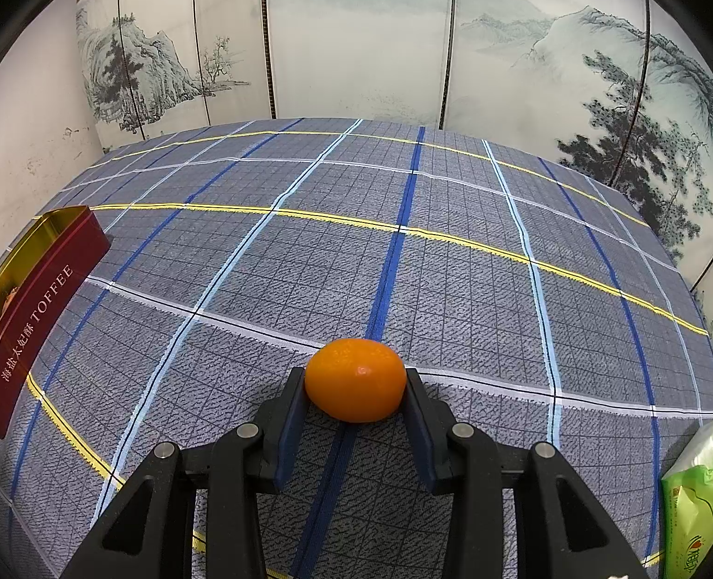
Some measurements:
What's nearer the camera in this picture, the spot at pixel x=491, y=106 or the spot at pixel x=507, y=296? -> the spot at pixel x=507, y=296
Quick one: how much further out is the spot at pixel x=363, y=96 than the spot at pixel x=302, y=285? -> 48.3 cm
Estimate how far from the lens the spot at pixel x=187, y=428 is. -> 10.5 cm
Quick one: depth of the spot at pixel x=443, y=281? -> 17.0 cm
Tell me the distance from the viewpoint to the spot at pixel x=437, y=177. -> 27.0 cm
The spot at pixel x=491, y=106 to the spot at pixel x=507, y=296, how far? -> 65.5 cm
